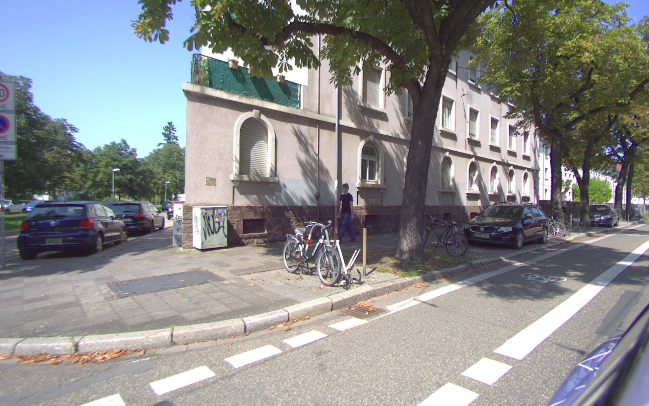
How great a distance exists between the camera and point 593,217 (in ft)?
66.4

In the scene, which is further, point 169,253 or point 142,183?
point 142,183

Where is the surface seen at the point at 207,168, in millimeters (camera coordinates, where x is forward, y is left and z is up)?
(8917, 3006, 768)

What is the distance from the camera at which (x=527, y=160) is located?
992 inches

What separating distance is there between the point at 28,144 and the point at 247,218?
21032 mm

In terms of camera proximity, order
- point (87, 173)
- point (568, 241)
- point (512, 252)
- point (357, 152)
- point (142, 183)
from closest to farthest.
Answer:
point (512, 252) → point (357, 152) → point (568, 241) → point (87, 173) → point (142, 183)

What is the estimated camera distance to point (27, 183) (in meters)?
22.2

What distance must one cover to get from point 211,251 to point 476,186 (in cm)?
1677

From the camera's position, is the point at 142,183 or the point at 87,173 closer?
the point at 87,173

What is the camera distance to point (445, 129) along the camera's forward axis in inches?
669

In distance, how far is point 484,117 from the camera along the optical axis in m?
20.3

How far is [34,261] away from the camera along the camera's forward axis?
763 cm

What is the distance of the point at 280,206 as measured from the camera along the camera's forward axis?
34.2 feet

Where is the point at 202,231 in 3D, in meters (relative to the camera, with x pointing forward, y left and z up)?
(8.26, 2.88, -0.76)

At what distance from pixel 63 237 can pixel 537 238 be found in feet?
47.4

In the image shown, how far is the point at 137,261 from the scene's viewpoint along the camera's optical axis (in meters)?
7.36

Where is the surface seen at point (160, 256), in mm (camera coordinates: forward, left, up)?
(7919, 3771, -1296)

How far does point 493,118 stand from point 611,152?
20.3m

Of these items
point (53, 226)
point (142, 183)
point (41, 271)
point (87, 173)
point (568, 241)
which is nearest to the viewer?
point (41, 271)

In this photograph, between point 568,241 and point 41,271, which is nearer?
point 41,271

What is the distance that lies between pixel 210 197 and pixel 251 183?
1306mm

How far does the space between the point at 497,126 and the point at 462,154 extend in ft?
18.4

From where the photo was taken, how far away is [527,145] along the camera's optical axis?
2560 centimetres
